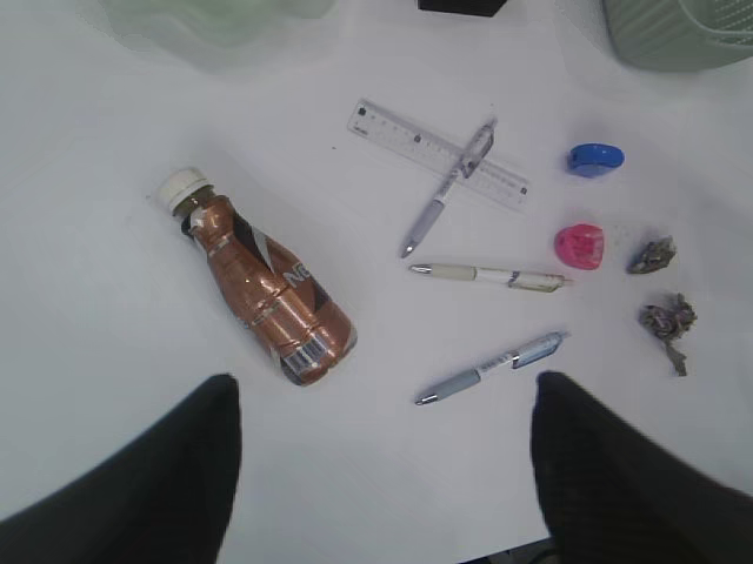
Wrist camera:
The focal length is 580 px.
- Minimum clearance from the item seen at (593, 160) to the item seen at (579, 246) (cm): 4.7cm
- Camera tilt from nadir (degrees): 18°
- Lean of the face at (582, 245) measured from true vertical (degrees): 80°
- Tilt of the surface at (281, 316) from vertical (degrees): 72°
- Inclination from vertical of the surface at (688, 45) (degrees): 9°
